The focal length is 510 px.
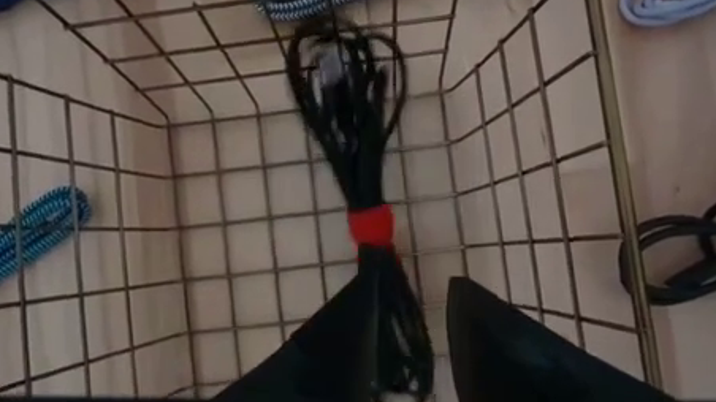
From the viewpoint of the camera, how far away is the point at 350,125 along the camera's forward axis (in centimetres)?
25.9

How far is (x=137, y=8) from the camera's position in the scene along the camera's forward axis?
29.8 centimetres

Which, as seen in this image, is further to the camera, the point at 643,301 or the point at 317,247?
the point at 317,247

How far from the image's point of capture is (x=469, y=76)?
0.265m

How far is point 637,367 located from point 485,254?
0.099 meters

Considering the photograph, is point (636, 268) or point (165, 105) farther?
point (165, 105)

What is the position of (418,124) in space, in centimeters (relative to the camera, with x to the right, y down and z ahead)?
(3.4, -4.2, 28.2)

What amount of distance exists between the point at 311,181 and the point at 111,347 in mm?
141

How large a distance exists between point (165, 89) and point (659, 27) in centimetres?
27.8

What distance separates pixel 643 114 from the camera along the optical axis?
0.276 metres

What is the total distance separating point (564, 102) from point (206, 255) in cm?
21.3

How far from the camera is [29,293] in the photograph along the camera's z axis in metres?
0.284

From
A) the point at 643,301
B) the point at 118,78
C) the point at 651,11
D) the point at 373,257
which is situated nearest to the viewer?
the point at 643,301

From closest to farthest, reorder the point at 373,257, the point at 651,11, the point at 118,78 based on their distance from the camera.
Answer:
1. the point at 373,257
2. the point at 651,11
3. the point at 118,78

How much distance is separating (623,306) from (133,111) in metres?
0.288

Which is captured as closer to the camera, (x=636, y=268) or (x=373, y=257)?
(x=636, y=268)

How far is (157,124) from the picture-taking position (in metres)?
0.290

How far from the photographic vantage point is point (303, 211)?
0.922ft

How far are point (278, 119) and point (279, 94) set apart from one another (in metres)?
0.014

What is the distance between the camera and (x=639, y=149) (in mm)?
274

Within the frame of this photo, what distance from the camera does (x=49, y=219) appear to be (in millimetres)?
281

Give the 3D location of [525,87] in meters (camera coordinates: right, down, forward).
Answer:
(0.092, -0.062, 0.280)

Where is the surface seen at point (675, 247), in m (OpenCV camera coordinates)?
(0.170, 0.025, 0.266)
